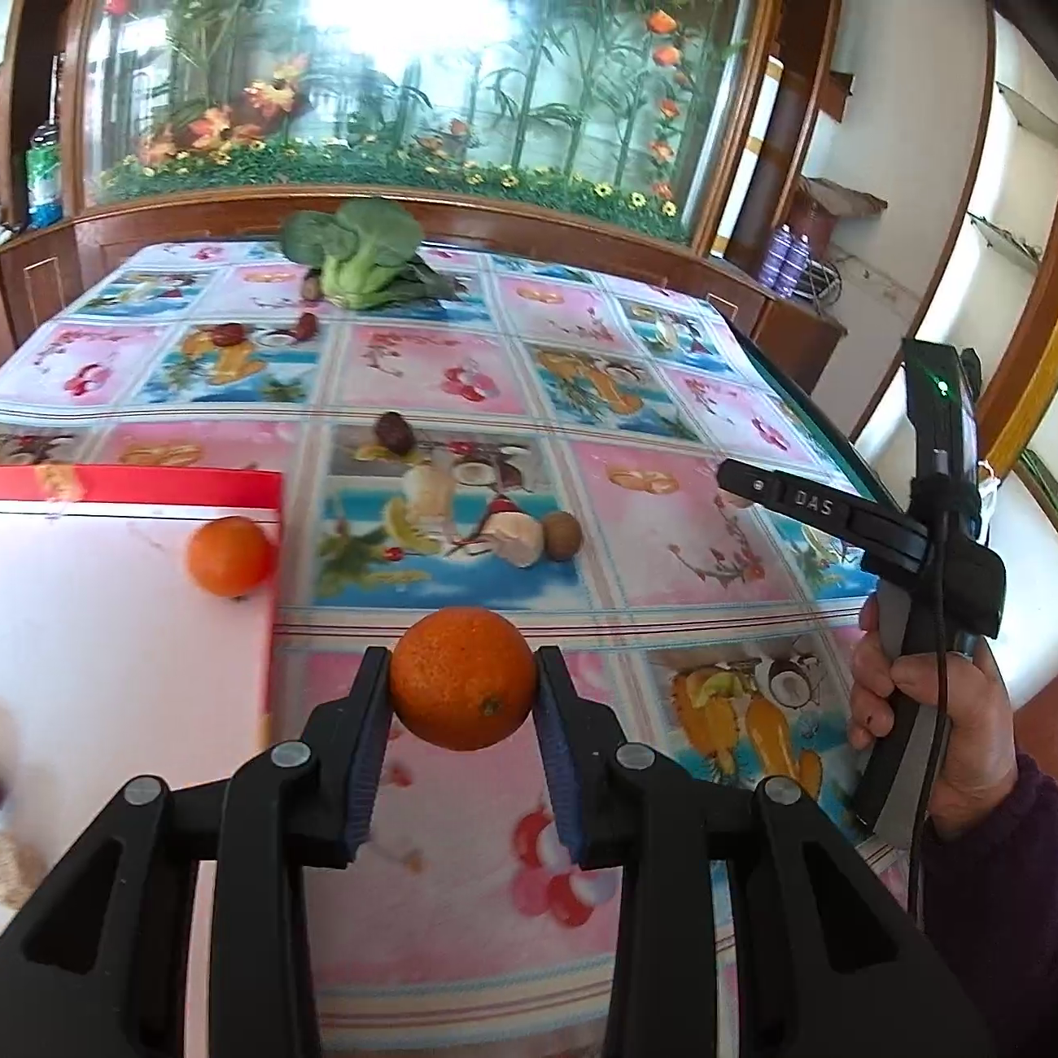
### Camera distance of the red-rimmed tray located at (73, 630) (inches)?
6in.

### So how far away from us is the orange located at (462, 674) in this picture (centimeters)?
10cm.

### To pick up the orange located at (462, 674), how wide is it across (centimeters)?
3cm.

